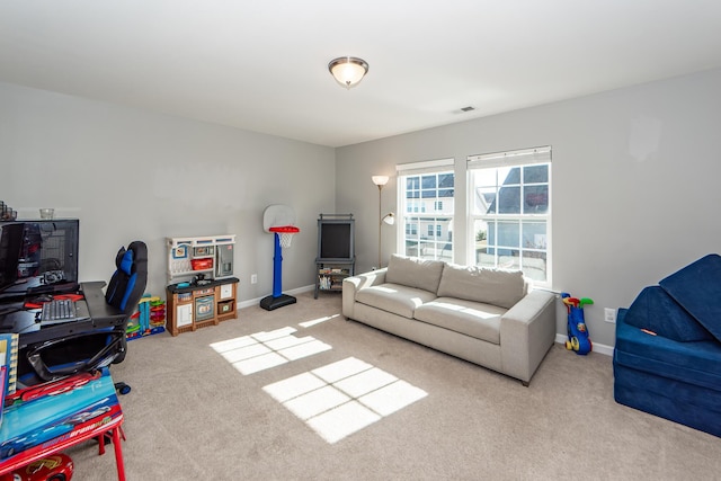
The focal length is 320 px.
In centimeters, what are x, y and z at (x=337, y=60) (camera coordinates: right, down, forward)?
(-17, -131, 233)

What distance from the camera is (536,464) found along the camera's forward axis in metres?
1.75

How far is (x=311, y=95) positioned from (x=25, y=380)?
2893 mm

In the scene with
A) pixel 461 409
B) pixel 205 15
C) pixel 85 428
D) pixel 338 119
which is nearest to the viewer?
pixel 85 428

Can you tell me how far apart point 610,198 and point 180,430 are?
3.89m

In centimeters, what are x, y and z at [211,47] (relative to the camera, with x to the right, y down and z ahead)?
(-102, -132, 221)

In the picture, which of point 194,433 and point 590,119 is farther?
point 590,119

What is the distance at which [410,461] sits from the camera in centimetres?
178

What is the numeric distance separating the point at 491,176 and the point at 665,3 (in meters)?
2.13

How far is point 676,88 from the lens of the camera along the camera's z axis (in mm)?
2648

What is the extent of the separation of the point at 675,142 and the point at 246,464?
393 centimetres

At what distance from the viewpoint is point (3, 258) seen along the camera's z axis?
2342 mm

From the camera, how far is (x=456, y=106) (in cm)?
338

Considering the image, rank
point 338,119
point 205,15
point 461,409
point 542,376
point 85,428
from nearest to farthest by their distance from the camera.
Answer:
1. point 85,428
2. point 205,15
3. point 461,409
4. point 542,376
5. point 338,119

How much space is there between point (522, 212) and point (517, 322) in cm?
151

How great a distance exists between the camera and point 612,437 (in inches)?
77.0

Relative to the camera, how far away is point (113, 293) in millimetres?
2447

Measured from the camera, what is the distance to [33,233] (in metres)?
2.65

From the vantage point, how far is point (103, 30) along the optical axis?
79.1 inches

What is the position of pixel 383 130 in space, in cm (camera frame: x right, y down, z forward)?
(31, -150, 437)

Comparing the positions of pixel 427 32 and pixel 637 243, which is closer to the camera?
pixel 427 32

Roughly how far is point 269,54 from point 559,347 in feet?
12.0

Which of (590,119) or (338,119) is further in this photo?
(338,119)
